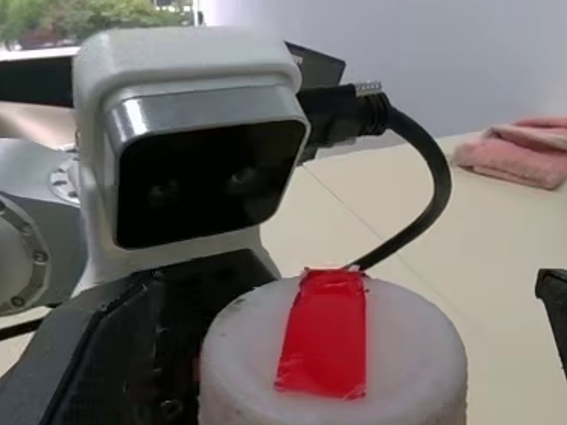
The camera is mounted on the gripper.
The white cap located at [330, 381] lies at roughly 8.6 centimetres from the camera.
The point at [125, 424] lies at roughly 8.0 centimetres from the camera.
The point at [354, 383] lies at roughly 8.5 centimetres from the camera.
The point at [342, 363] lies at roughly 8.8 centimetres from the camera.
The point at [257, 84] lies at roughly 13.5 centimetres from the camera.
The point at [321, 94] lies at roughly 15.3 centimetres from the camera.
